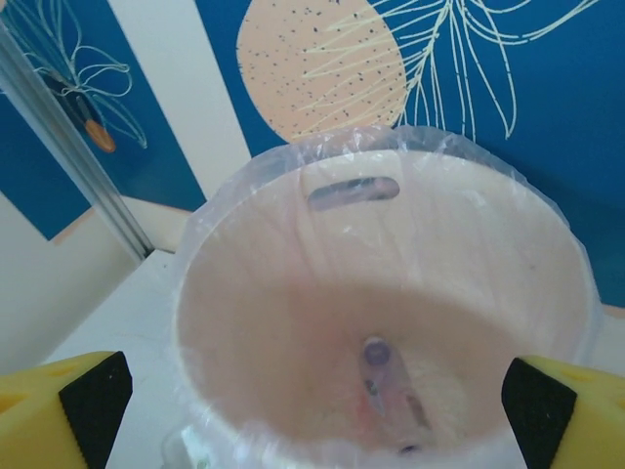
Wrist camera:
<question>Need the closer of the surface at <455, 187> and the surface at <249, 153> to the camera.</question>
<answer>the surface at <455, 187></answer>
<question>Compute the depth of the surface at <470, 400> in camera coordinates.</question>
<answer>~40.7 cm</answer>
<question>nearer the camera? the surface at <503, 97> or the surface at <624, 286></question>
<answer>the surface at <503, 97></answer>
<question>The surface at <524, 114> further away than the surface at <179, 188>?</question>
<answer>no</answer>
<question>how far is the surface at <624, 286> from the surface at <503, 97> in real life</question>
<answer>~21.7 cm</answer>
